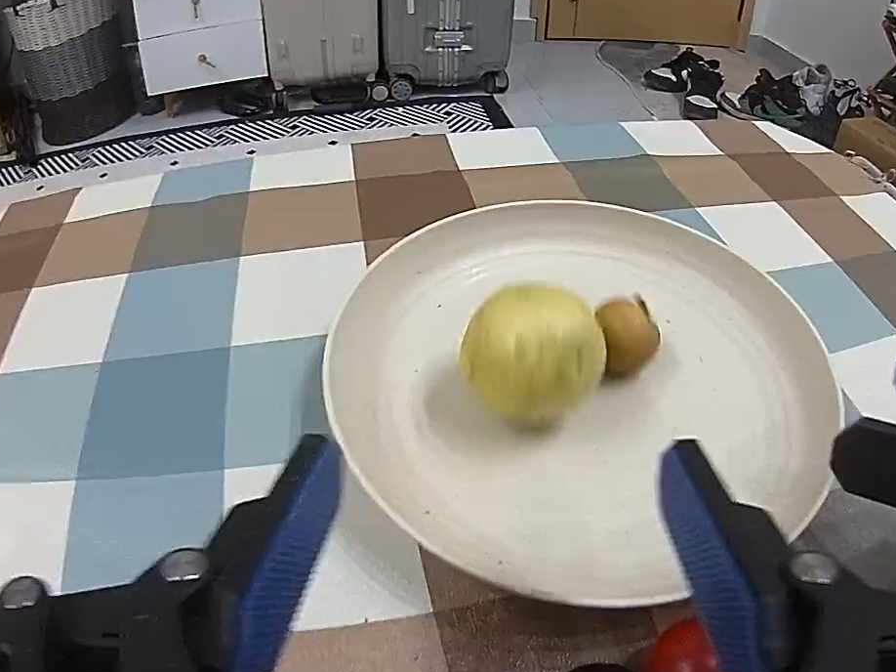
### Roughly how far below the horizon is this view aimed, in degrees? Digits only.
46

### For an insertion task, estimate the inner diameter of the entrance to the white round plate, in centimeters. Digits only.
19

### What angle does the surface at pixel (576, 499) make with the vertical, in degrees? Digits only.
89

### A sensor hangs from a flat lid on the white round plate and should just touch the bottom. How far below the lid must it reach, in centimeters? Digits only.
2

